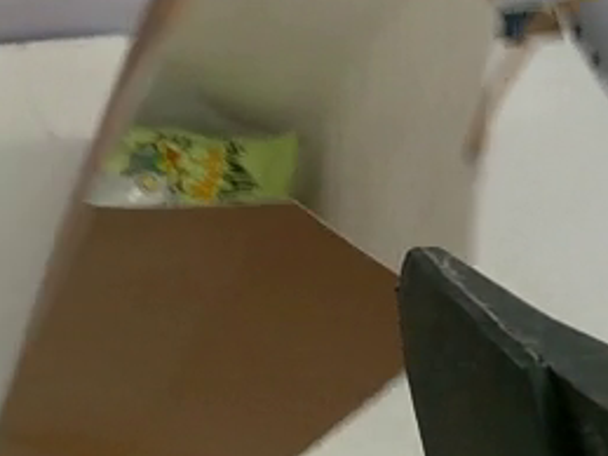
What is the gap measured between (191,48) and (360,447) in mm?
235

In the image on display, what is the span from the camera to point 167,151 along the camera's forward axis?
1.524 feet

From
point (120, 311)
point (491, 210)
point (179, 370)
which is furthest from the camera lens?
point (491, 210)

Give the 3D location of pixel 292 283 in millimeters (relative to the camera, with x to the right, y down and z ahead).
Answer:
(-4, 15, 255)

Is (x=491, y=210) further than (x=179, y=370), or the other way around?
(x=491, y=210)

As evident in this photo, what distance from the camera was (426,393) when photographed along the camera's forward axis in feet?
0.46

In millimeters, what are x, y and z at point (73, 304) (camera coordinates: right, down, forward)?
(-70, 23, 274)

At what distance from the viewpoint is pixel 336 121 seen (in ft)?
1.51

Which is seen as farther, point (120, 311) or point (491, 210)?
point (491, 210)

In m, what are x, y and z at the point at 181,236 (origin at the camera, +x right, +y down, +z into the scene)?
(-0.032, 0.002, 0.240)

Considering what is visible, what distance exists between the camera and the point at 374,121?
0.41 metres

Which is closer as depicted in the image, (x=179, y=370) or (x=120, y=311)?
(x=120, y=311)

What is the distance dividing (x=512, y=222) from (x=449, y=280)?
533 mm

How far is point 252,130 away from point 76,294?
0.26 metres

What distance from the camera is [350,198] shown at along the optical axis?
1.328ft

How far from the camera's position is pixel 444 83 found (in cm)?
34.4

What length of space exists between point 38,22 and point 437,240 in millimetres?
365

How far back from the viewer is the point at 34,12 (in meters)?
0.56

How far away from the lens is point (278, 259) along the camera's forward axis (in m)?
0.25

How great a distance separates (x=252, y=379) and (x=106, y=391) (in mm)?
58

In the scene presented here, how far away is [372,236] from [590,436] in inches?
10.82

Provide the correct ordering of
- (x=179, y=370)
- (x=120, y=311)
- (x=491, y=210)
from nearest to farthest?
(x=120, y=311) → (x=179, y=370) → (x=491, y=210)

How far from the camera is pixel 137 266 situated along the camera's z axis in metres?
0.25
